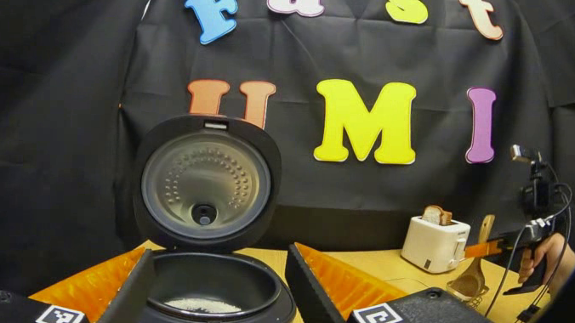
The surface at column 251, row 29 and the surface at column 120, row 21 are 22 in apart.
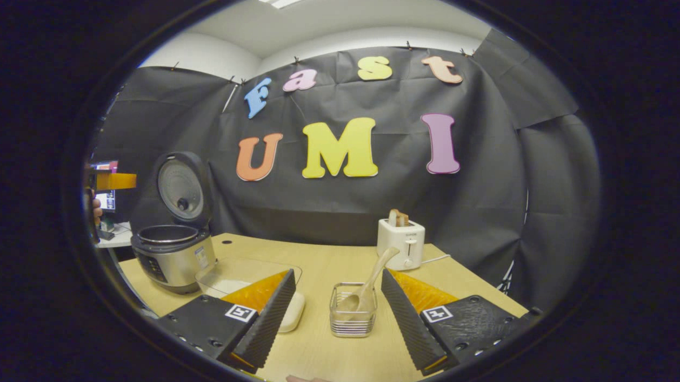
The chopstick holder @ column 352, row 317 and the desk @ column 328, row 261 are 16 in apart.
